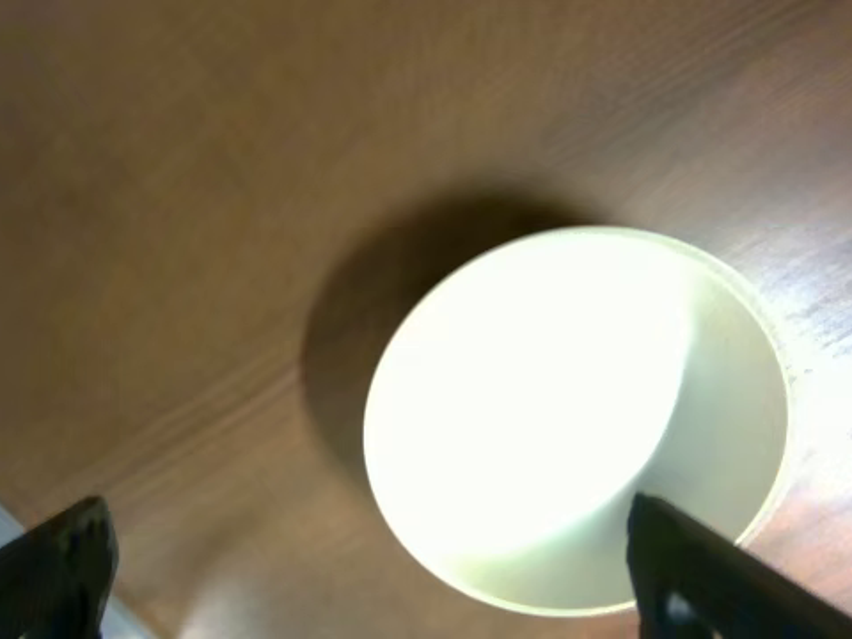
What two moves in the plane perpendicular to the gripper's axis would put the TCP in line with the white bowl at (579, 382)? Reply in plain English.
The gripper should go 12.0 centimetres right and 9.3 centimetres down.
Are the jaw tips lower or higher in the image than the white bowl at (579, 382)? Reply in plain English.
The jaw tips are lower in the image.
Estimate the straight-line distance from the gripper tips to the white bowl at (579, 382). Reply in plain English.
25.4 centimetres away.
